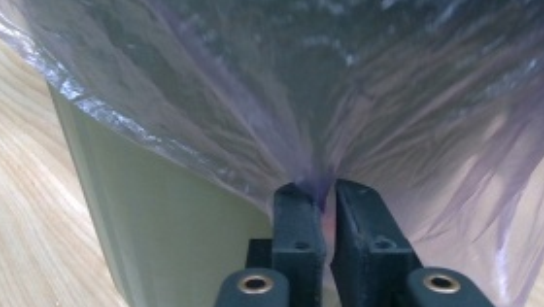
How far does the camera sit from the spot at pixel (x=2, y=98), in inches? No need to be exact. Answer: 13in
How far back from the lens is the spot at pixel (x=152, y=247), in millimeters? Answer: 164mm
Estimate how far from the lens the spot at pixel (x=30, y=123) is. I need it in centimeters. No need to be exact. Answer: 31cm
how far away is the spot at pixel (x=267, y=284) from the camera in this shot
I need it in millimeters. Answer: 68mm
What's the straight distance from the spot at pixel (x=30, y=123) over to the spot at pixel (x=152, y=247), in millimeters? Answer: 207mm
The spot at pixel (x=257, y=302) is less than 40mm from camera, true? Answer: no
